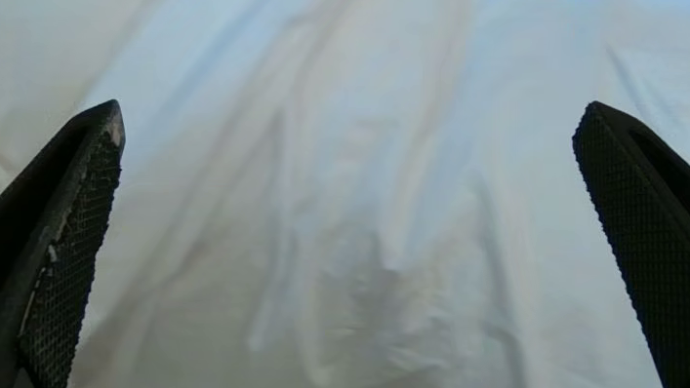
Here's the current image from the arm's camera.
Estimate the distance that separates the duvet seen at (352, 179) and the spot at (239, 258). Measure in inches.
Roughly 3.9 inches.
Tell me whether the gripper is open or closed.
The gripper is open.
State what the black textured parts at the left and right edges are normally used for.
They are gripper fingers, normally used for grasping and holding objects.
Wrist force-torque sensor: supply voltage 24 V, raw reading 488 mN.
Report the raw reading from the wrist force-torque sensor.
The raw reading is 488 mN.
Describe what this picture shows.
Two black, textured gripper fingers are spread apart in front of a pale, wrinkled sheet of material with bluish and greyish tones.
